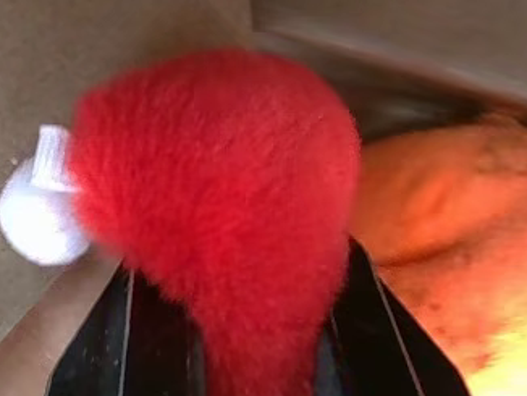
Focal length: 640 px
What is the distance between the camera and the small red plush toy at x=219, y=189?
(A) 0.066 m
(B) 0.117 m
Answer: A
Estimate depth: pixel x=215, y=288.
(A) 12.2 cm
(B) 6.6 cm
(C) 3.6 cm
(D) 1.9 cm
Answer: B
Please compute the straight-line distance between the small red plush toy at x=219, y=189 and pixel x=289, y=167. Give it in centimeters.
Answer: 0.8 cm.
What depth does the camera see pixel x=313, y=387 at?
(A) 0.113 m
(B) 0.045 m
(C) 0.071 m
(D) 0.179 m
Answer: C
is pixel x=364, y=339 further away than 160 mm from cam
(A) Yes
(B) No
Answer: B
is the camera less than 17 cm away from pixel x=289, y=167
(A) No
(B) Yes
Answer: B
